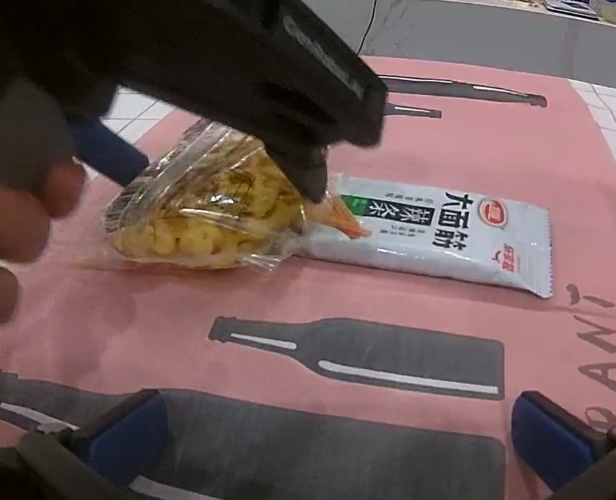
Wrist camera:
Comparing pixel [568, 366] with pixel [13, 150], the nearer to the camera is pixel [13, 150].
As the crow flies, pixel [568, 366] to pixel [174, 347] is 0.133 m.
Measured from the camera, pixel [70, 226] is 0.241 m away.
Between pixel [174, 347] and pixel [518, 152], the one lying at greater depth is pixel [518, 152].
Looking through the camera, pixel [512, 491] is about 0.127 m away.
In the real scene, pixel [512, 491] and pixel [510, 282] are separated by 0.083 m, point to point.
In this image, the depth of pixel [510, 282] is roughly 0.188 m.
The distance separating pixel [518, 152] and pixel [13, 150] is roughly 0.259 m.
